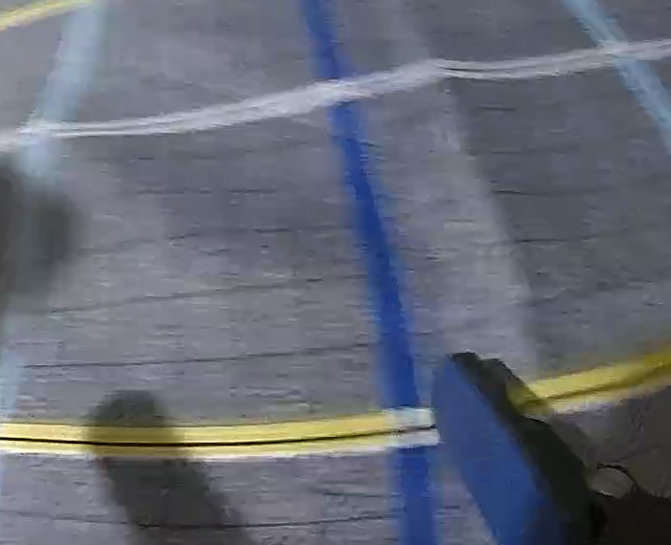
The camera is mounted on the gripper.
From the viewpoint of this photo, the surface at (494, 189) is 0.157 metres away.
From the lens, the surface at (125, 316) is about 0.148 metres away.
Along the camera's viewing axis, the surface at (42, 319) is 0.150 metres out.
